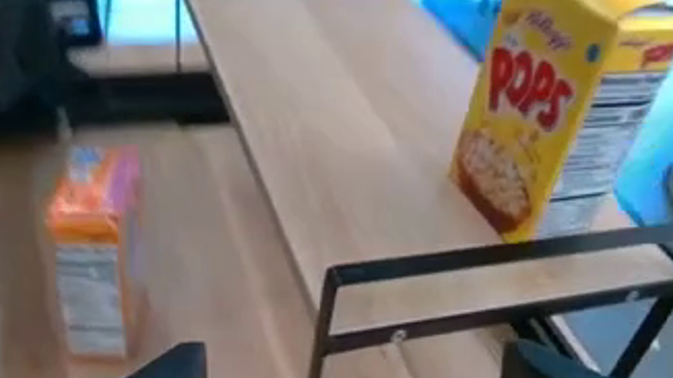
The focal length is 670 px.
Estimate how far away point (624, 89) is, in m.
0.28
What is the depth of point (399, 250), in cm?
33.5
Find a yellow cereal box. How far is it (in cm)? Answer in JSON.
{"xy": [587, 34], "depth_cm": 27.7}
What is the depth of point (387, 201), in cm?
36.4
